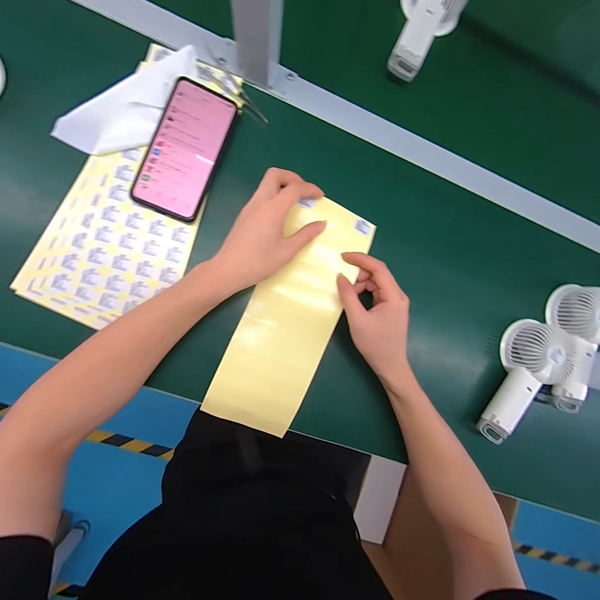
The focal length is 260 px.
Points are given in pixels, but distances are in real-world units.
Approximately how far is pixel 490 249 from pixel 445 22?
1.148 ft

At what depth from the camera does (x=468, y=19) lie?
0.81 meters

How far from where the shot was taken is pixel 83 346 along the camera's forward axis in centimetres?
26.4

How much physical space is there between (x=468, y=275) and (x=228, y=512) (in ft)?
1.92

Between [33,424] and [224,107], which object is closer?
[33,424]

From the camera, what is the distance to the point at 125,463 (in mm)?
1084

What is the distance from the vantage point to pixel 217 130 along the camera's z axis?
1.020ft

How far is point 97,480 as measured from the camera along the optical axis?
39.87 inches

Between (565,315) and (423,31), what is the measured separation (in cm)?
45.1

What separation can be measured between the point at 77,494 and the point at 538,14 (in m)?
2.08

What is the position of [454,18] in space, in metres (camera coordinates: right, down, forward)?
(0.221, -0.404, 0.374)

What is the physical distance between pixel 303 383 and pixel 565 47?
1.05 m

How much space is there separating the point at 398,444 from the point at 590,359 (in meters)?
0.30

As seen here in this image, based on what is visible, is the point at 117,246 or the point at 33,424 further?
the point at 117,246

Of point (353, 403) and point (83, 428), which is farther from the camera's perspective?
point (353, 403)

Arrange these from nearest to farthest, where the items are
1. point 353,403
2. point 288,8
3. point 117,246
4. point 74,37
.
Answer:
point 117,246 < point 353,403 < point 74,37 < point 288,8

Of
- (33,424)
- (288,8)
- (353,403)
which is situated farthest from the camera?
(288,8)

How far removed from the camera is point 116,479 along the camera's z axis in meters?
1.05

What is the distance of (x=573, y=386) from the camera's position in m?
0.37

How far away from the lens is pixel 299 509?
1.327 feet

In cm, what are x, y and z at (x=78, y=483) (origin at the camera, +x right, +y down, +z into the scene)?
(-82.3, 68.0, 96.5)

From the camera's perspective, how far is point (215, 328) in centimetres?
31.2

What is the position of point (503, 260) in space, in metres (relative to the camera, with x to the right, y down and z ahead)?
(0.354, -0.069, 0.453)
